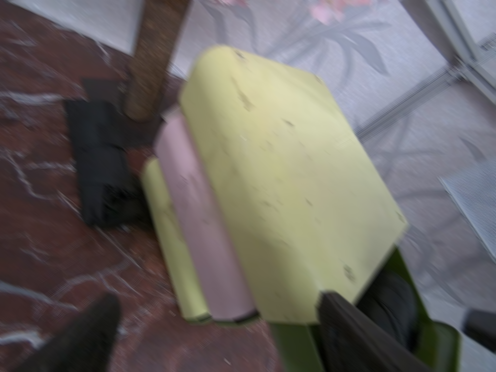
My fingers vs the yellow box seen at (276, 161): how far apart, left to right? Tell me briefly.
0.038 m right, roughly.
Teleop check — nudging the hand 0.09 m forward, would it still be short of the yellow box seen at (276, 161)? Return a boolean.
false
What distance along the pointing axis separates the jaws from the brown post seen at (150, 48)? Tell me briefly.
About 0.260 m along the axis.
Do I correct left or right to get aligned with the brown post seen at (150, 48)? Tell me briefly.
The brown post seen at (150, 48)? left.
